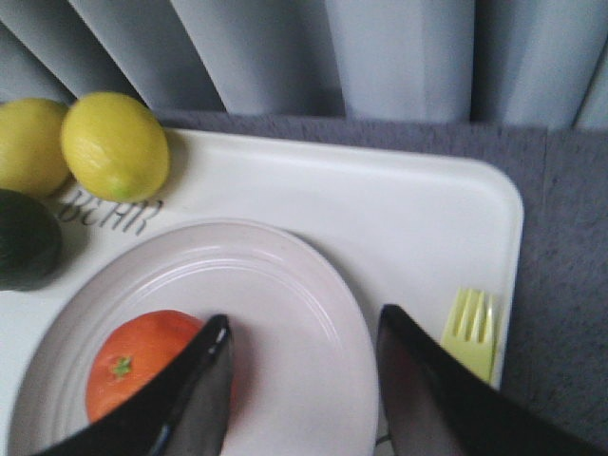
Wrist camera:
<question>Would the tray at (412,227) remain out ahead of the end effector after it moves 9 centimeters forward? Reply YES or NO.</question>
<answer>YES.</answer>
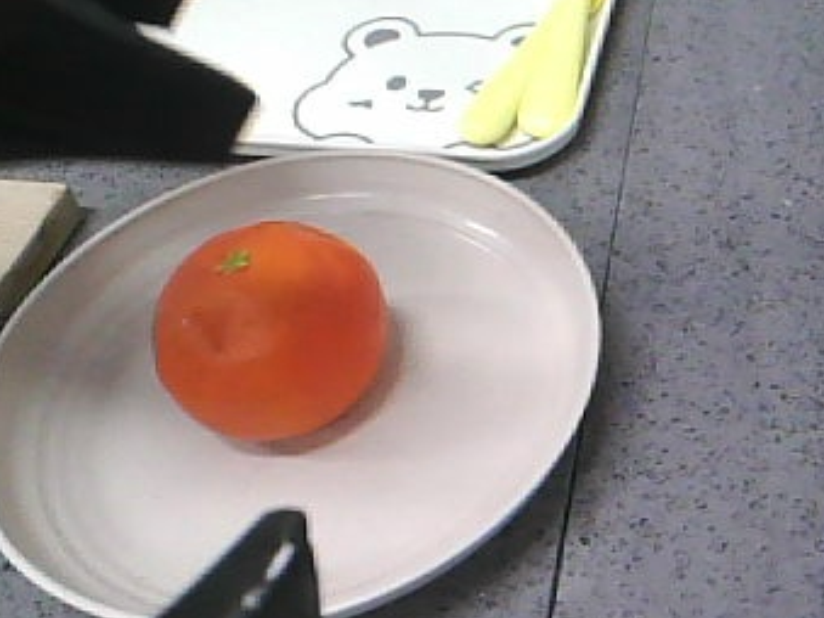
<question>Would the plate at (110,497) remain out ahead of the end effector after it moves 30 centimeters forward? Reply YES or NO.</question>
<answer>NO.</answer>
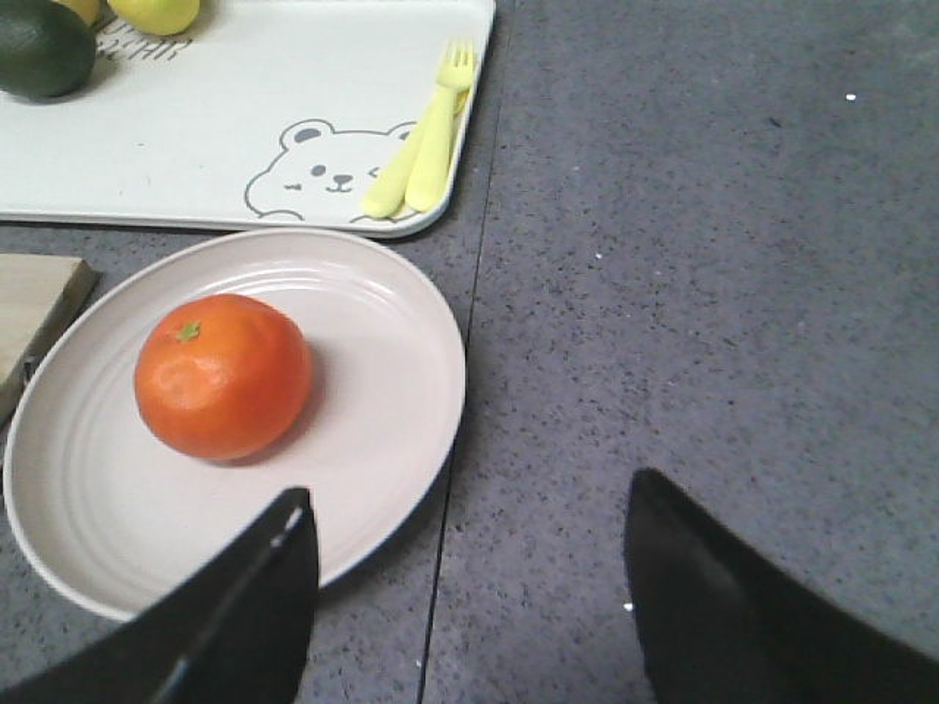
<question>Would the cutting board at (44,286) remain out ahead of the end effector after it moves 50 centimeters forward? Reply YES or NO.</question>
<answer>NO.</answer>
